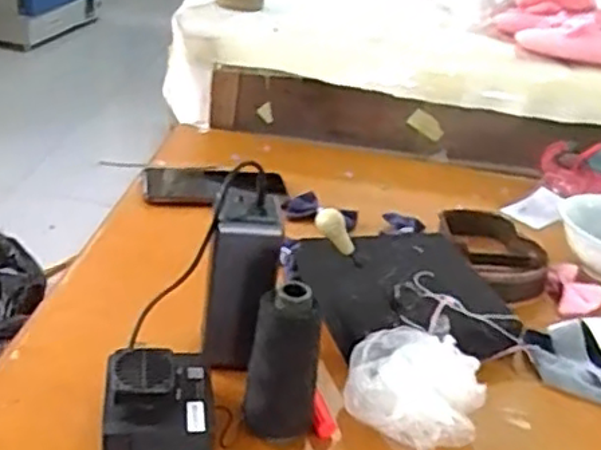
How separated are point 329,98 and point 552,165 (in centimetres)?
29.8

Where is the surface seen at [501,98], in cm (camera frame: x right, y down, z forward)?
(25.8, -16.4, 97.0)

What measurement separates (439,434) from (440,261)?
0.721 feet

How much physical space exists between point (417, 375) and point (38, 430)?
26.5 cm

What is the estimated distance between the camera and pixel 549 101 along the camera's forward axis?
0.967 metres

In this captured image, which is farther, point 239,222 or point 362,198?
point 362,198

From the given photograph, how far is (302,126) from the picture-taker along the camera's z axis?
105.5cm

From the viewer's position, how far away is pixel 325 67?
991 mm

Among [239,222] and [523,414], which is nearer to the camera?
[239,222]

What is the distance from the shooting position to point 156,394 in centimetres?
49.5

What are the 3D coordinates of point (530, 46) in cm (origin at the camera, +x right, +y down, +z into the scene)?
(29.6, -23.1, 96.6)

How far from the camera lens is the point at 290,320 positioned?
1.581 ft

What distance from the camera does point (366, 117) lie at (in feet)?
3.393

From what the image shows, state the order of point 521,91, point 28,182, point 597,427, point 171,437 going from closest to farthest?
point 171,437
point 597,427
point 521,91
point 28,182

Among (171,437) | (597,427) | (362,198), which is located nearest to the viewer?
(171,437)

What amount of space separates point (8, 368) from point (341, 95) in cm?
60.0

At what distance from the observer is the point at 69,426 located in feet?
1.710

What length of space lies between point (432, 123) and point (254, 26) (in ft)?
0.907

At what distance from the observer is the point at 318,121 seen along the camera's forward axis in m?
1.051

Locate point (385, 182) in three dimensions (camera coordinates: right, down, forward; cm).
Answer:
(10.5, -5.3, 93.7)

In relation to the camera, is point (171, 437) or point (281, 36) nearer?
point (171, 437)

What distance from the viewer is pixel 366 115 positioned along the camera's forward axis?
1.031 m

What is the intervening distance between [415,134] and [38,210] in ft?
3.531
